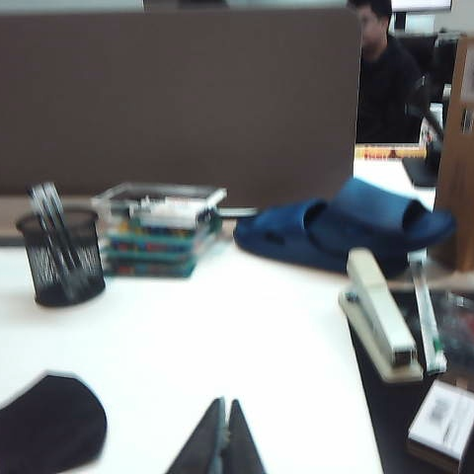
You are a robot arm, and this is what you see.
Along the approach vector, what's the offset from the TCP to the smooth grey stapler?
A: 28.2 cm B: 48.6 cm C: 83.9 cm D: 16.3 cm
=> A
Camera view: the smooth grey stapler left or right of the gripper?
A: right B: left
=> A
